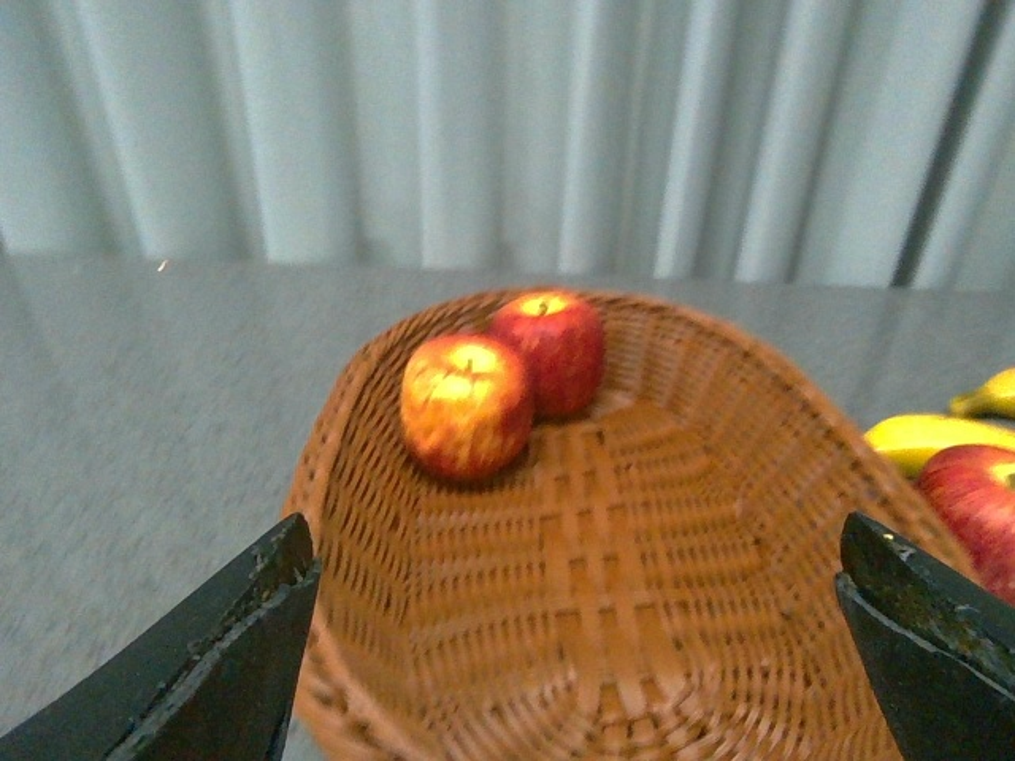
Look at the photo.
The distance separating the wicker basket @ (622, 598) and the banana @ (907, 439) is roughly 8 inches.
